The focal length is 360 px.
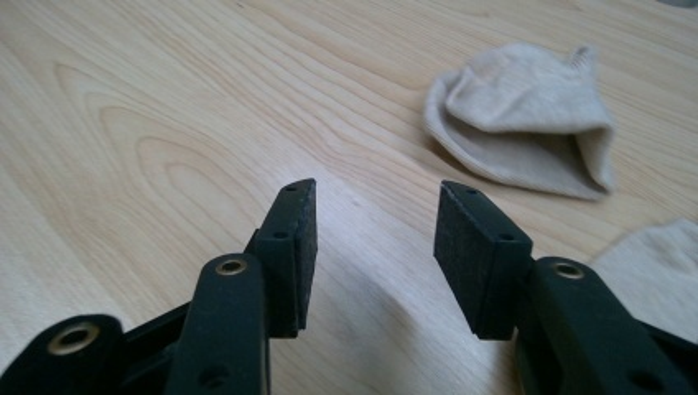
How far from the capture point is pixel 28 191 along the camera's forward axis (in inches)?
5.47

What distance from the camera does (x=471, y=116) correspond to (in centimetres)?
15.1

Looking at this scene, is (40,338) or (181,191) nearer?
(40,338)

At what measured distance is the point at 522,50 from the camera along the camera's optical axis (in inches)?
7.15

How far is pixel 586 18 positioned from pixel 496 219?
0.257m

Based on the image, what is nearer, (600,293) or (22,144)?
(600,293)

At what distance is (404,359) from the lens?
114 millimetres

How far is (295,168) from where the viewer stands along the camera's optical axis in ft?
0.509

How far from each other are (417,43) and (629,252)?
0.156 meters

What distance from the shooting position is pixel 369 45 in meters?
0.213

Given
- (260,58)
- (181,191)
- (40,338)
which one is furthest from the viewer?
(260,58)

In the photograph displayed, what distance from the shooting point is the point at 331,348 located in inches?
4.49

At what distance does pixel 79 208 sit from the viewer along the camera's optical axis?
137 mm

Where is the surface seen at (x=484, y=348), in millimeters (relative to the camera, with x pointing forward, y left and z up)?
(117, -45, -49)

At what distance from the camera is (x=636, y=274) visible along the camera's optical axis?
0.443ft

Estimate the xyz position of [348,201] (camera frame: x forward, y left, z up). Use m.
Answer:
(0.147, 0.000, -0.001)

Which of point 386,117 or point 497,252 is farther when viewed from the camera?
point 386,117

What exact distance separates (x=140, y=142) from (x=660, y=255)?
220 mm

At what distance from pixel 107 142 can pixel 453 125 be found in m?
0.152

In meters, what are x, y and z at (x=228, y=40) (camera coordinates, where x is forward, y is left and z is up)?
(0.206, 0.069, 0.092)

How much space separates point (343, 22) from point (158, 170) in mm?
147

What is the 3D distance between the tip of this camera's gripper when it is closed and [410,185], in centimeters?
4.8

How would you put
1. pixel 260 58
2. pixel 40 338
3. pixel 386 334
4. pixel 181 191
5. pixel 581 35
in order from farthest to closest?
pixel 581 35
pixel 260 58
pixel 181 191
pixel 386 334
pixel 40 338

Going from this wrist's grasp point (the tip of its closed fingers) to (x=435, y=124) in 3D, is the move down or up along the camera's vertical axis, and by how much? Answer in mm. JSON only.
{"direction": "up", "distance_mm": 40}

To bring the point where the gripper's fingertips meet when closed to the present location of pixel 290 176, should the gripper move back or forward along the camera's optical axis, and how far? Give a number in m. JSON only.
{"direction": "forward", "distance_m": 0.040}

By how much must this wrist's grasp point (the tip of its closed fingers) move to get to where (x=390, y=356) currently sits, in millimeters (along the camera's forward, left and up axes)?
(1, -5, -42)

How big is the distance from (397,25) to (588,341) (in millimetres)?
220
